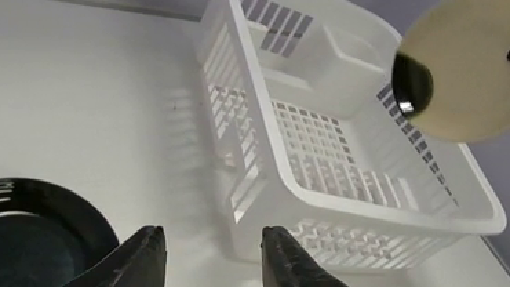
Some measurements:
(1) whats the distance gripper tips -> the dark plate near (x=6, y=240)
Roughly is fine. Answer in a sentence.
Solution: Distance from the claw tips to the dark plate near (x=6, y=240) is estimated at 13 inches.
